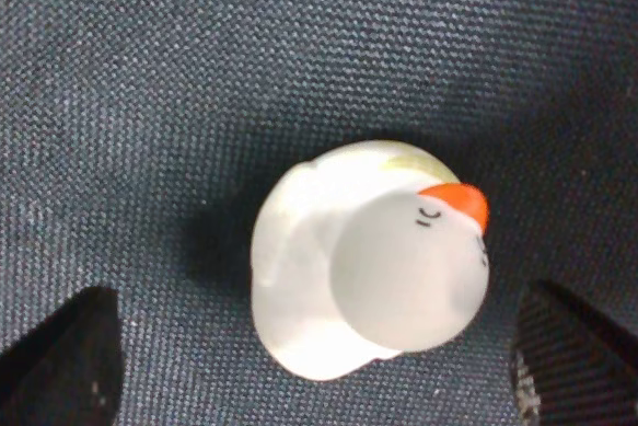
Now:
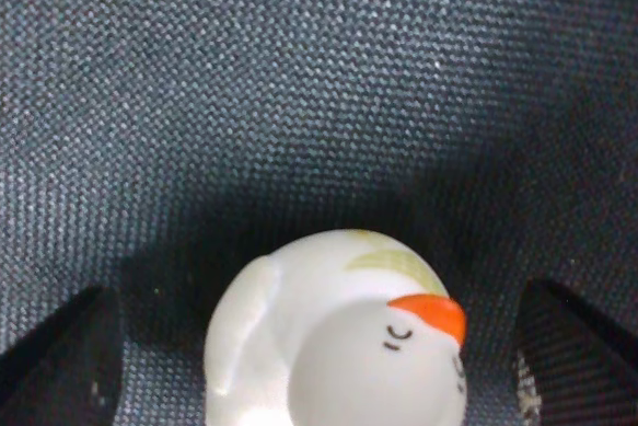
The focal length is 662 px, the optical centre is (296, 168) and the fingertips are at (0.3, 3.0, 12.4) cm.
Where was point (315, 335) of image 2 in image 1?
[353, 223]
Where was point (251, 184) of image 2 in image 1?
[289, 101]
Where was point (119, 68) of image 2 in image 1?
out of view
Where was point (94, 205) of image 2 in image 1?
[150, 120]
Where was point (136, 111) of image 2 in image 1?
[187, 32]
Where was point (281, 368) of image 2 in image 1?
[321, 258]
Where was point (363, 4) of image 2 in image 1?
out of view
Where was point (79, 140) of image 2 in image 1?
[136, 60]
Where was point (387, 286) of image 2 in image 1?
[416, 182]
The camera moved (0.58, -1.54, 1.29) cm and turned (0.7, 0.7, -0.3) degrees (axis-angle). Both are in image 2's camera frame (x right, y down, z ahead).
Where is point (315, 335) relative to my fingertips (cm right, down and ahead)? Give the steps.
Match in image 1: (353, 223)
Lens distortion: small
Without the rotation = (353, 223) rotated by (-0.7, -0.7, 0.3) degrees = (345, 231)
Parallax in y = 231 - 335 = -104 px
Pixels from centre = 231 - 168 = 63 px
Depth = (focal length · move down - pixels from centre · move ahead) / parallax = (662 · (-1.54) - 63 · 1.29) / (-104) = (-1019.48 - 81.27) / (-104) = -1100.75 / (-104) = 10.6 cm
Right of the camera = (x - centre x) · depth / focal length = (315 - 296) · 10.6 / 662 = 0.3 cm
Down from the camera = (y - centre y) · depth / focal length = (335 - 168) · 10.6 / 662 = 2.7 cm
Offset = (right, down, depth) - fingertips = (0.3, 2.7, 10.6) - (0.3, 3.0, 12.4) = (0.0, -0.3, -1.8) cm
Is that point where the fingertips would close? maybe
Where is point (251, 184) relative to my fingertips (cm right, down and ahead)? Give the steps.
Match in image 1: (289, 101)
Lens distortion: small
Without the rotation = (289, 101) rotated by (-0.7, -0.7, 0.3) degrees = (281, 109)
Parallax in y = 109 - 184 = -75 px
Pixels from centre = 109 - 168 = -59 px
Depth = (focal length · move down - pixels from centre · move ahead) / parallax = (662 · (-1.54) - (-59) · 1.29) / (-75) = (-1019.48 - (-76.11)) / (-75) = -943.37 / (-75) = 12.6 cm
Right of the camera = (x - centre x) · depth / focal length = (251 - 296) · 12.6 / 662 = -0.9 cm
Down from the camera = (y - centre y) · depth / focal length = (184 - 168) · 12.6 / 662 = 0.3 cm
Offset = (right, down, depth) - fingertips = (-0.9, 0.3, 12.6) - (0.3, 3.0, 12.4) = (-1.2, -2.7, 0.2) cm
Is that point where the fingertips would close? no
